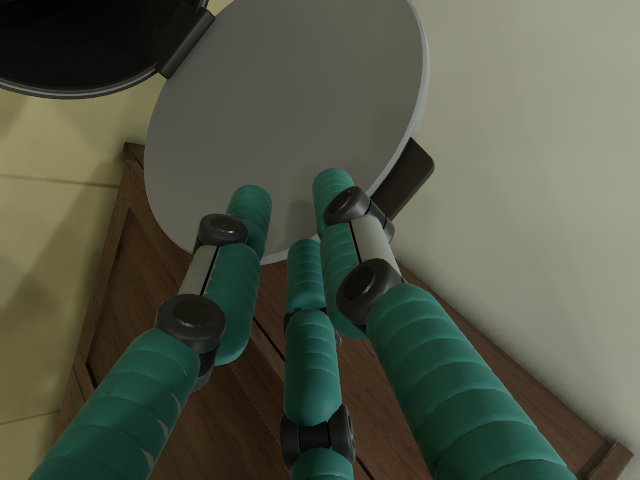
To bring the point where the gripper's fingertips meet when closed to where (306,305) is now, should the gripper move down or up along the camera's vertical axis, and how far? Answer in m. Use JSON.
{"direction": "down", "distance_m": 0.026}

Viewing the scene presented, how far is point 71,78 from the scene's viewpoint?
39.8 centimetres

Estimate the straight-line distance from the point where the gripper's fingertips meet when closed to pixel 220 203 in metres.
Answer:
0.17

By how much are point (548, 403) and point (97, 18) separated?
0.74 m

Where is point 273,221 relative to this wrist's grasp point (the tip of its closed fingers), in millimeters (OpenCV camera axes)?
(-22, -9, 132)

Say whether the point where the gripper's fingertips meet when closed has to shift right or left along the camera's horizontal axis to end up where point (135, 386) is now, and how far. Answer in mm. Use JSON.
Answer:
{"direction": "left", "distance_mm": 24}

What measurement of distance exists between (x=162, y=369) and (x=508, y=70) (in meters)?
0.76

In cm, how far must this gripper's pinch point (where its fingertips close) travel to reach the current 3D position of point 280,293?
41.0

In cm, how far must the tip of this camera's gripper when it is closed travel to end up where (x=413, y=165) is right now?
12.5

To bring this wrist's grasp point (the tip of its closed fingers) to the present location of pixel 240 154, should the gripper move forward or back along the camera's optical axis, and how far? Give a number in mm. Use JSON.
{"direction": "forward", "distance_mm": 166}

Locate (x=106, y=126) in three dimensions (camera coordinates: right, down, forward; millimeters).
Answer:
(-356, -189, 749)

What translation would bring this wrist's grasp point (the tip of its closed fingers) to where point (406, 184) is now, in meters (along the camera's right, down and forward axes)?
(0.060, -0.029, 0.098)

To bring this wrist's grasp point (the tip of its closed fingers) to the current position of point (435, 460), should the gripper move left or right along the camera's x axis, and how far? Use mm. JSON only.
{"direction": "right", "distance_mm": 24}

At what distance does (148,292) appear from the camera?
26.53 inches

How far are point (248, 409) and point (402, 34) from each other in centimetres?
39.6

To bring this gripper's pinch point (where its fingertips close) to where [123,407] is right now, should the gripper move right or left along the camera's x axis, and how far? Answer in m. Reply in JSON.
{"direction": "left", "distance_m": 0.024}

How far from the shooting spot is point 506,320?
703 mm

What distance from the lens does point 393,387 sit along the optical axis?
75 millimetres

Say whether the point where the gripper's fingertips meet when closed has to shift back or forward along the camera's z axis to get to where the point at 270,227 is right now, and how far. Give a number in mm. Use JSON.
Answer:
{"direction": "forward", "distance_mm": 132}

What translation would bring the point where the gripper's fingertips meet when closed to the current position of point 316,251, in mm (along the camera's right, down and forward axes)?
(7, 8, 8)
